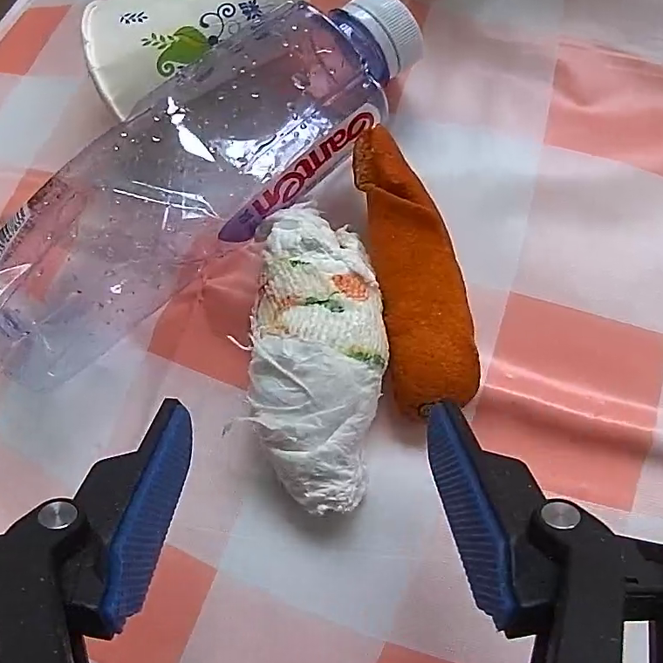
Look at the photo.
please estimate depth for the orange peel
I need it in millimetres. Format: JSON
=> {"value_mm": 149}
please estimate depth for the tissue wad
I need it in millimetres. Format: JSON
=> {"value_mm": 134}
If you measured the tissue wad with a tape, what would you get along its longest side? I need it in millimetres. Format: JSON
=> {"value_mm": 83}
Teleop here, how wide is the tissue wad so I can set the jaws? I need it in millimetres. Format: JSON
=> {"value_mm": 36}
